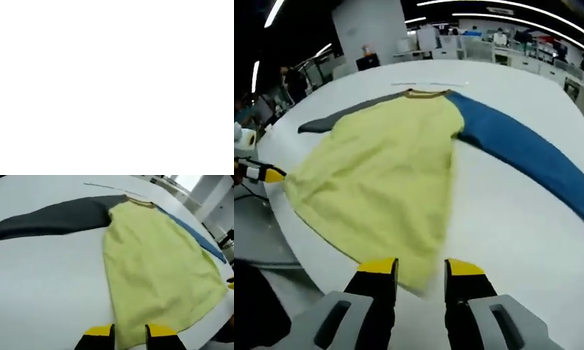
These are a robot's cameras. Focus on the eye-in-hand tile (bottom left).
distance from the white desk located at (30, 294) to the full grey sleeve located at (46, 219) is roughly 149 mm
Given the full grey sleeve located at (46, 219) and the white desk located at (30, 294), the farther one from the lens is the full grey sleeve.
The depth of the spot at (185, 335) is 137 mm.
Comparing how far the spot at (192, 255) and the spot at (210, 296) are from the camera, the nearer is the spot at (210, 296).
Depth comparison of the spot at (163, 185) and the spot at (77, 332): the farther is the spot at (163, 185).
